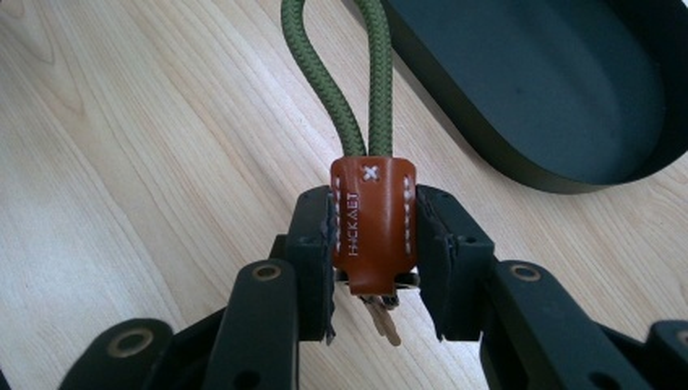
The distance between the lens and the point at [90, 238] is 20 centimeters.
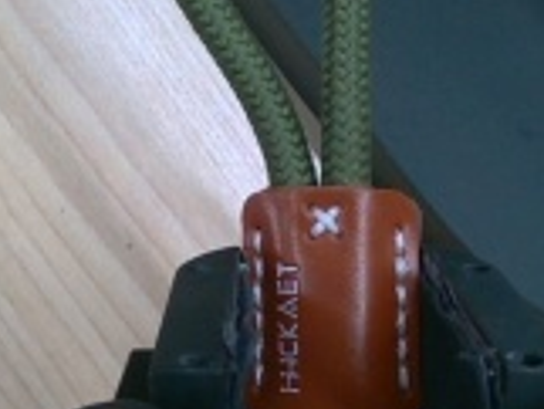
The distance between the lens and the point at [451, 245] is 20 centimeters.
